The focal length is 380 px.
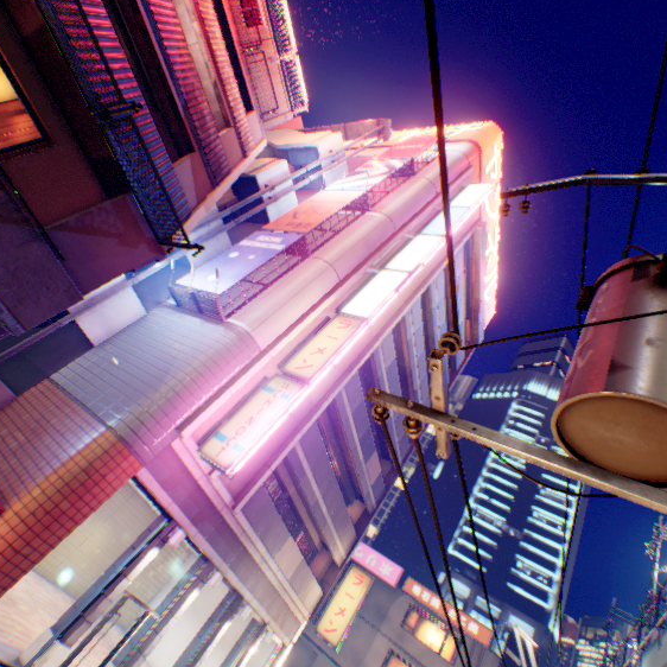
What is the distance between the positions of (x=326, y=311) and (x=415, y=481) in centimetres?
5711

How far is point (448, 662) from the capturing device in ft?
79.2

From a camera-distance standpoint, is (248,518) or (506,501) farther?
(506,501)

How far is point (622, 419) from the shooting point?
7.47 ft

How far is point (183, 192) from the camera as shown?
9157 millimetres

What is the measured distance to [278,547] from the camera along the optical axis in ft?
50.0

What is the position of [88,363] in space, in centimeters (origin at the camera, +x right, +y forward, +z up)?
(-794, 1215, -96)

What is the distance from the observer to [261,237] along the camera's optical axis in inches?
601

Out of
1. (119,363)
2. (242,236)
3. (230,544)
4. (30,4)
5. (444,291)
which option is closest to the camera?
(30,4)

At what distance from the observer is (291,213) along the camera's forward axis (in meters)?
17.0

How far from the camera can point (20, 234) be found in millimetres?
6050

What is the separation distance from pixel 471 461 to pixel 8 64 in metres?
70.0

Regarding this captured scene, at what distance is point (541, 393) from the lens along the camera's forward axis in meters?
72.5

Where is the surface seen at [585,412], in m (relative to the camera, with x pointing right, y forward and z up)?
(1.56, 2.39, -0.48)

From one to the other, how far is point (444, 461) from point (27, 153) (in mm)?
68457

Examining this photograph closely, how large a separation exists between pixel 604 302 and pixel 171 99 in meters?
10.7

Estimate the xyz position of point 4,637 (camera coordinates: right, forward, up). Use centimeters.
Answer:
(-814, 937, -750)

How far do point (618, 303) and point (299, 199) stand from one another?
20411 mm

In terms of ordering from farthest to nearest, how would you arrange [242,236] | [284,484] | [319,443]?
[242,236]
[284,484]
[319,443]

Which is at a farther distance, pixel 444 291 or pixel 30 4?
pixel 444 291

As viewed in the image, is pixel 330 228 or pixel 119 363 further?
pixel 330 228

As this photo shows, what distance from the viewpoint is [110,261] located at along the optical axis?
24.1 ft

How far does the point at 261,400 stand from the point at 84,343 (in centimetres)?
700
